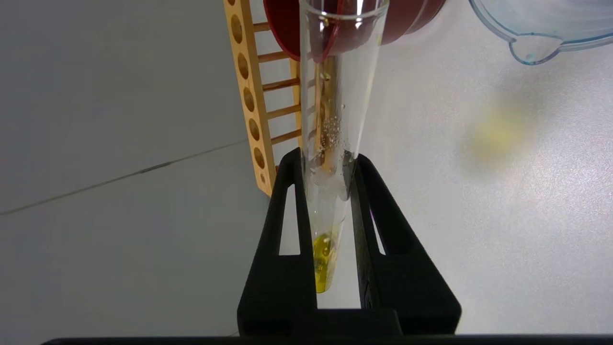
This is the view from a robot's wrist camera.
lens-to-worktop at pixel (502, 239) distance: 21 cm
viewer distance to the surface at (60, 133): 39 cm
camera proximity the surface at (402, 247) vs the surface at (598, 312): the surface at (402, 247)
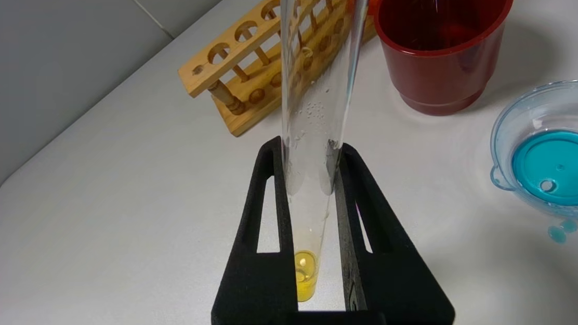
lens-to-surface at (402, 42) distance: 27 cm
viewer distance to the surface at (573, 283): 21 cm
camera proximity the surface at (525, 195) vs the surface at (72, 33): the surface at (525, 195)
